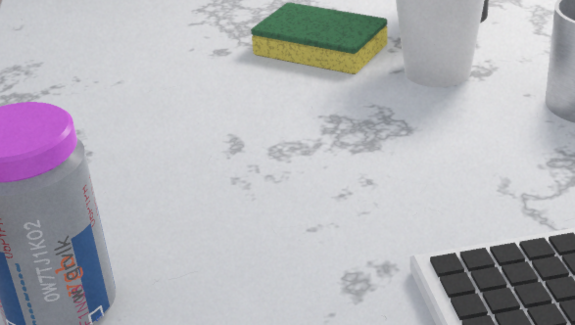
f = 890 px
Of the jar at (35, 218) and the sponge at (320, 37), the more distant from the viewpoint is the sponge.
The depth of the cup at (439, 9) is 699 millimetres.
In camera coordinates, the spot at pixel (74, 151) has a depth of 482 millimetres.
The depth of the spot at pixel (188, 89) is 772 millimetres.
